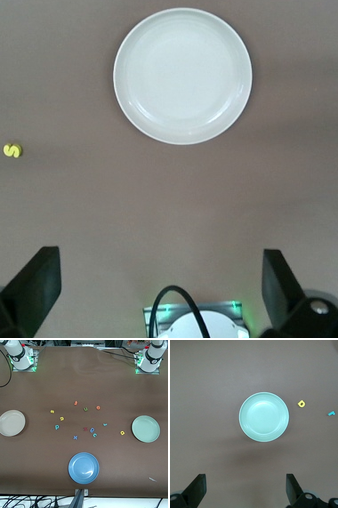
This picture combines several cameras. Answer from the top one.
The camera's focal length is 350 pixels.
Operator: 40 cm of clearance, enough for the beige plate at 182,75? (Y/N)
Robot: Y.
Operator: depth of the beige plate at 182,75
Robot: 51.1 cm.
